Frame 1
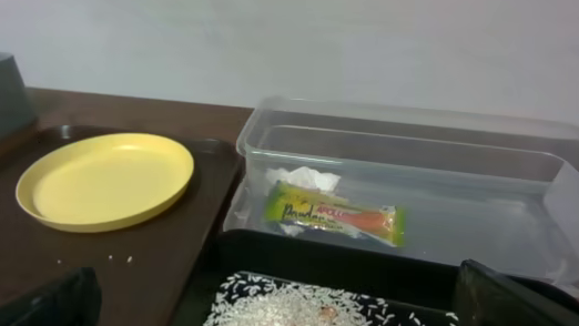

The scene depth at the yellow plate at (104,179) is 16 inches.
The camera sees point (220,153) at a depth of 19 inches.
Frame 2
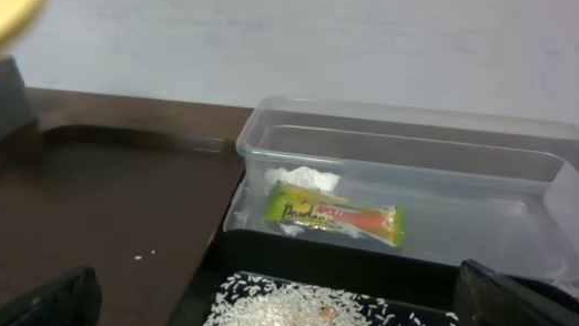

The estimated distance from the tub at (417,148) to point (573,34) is 12 inches.
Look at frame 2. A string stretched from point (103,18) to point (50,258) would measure 17 inches.
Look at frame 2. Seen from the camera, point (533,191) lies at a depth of 15 inches.
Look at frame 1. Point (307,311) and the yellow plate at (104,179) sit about 11 inches from each other.
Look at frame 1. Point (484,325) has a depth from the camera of 3 inches.
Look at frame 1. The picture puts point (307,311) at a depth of 11 inches.
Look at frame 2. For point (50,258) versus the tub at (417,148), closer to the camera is point (50,258).
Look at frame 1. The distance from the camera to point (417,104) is 23 inches.
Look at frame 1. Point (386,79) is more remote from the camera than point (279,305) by 11 inches.
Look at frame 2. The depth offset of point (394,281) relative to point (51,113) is -11 inches.
